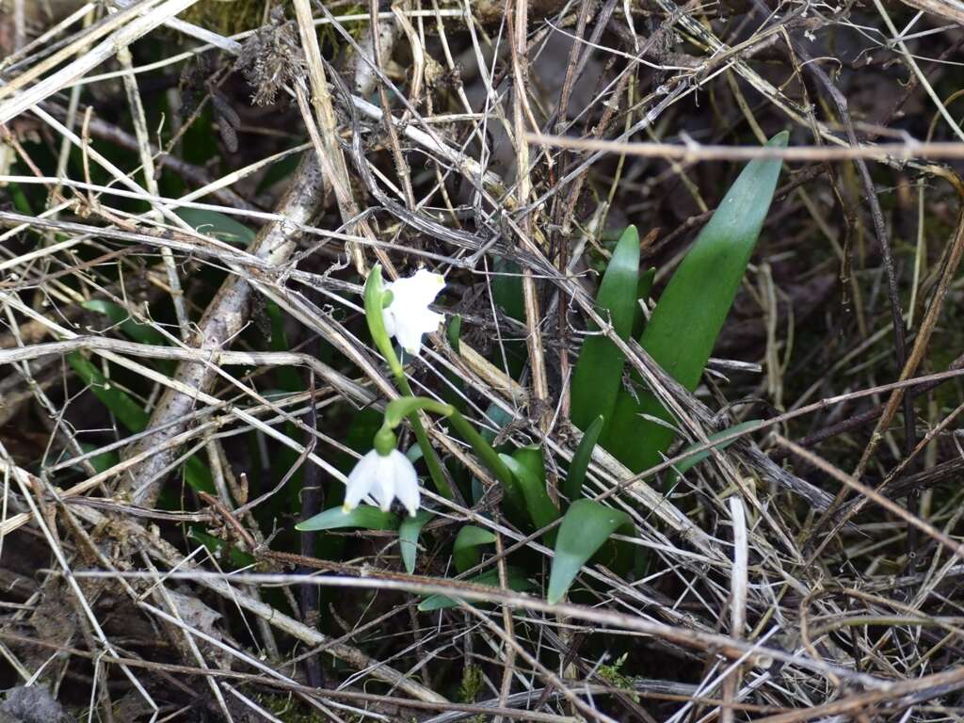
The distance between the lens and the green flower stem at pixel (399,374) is 38.0 cm.
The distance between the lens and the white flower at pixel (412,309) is 37.4 cm.
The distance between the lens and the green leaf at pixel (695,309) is 41.9 cm.
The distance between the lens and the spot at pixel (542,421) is 41.8 cm.
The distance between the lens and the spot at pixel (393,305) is 37.6 cm.
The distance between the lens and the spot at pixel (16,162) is 52.0 cm.
